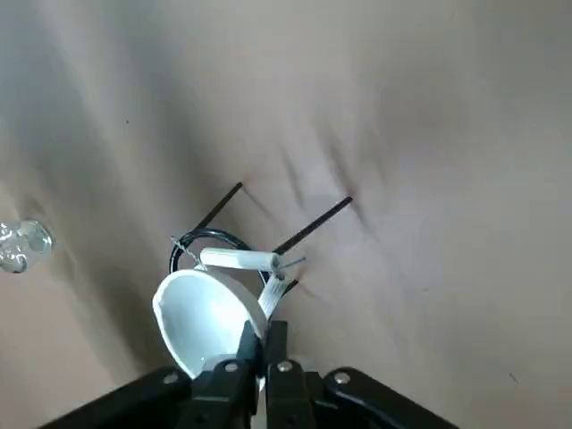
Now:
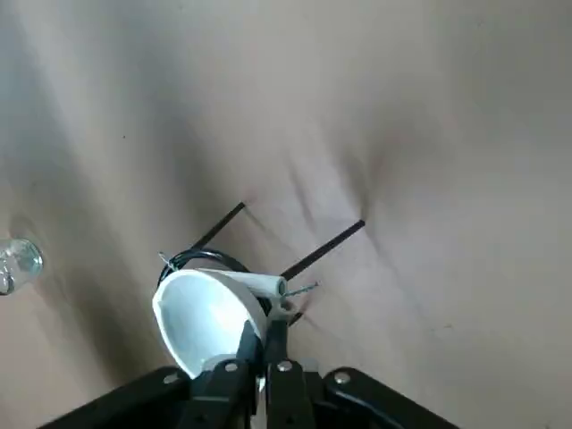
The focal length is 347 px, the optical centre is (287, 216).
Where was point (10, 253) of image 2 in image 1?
[21, 234]
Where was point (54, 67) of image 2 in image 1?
[52, 54]
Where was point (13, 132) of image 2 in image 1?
[16, 118]
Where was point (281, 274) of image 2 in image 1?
[276, 249]
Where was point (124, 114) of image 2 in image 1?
[124, 100]
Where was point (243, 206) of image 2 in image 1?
[241, 185]
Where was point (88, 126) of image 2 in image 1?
[90, 112]
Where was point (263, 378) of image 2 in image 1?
on the gripper
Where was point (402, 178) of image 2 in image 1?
[384, 157]
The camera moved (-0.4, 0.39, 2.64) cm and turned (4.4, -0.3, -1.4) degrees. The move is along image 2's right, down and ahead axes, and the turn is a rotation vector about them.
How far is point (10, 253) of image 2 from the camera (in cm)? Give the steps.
Same point in image 1: (21, 234)
Lens distortion: small
With the camera's turn undone = (21, 234) rotated by (-4.4, 0.3, 1.4) degrees = (22, 254)
Disparity in x = 22 - 10 = 12 px
Pixels from centre = 22 - 287 = -265 px
Depth = (focal length × move right - pixels from centre × move ahead) / disparity = (347 × (-0.4) - (-265) × 2.64) / 12 = (-138.8 - (-699.6)) / 12 = 560.8 / 12 = 46.7 cm
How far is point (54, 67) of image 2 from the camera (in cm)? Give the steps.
Same point in image 1: (52, 54)
Lens distortion: small
With the camera's turn undone = (52, 54) rotated by (-4.4, 0.3, 1.4) degrees = (66, 80)
Disparity in y = 80 - 67 = 13 px
Pixels from centre = 80 - 216 = -136 px
Depth = (focal length × move down - pixels from centre × move ahead) / disparity = (347 × 0.39 - (-136) × 2.64) / 13 = (135.33 - (-359.04)) / 13 = 494.37 / 13 = 38.0 cm
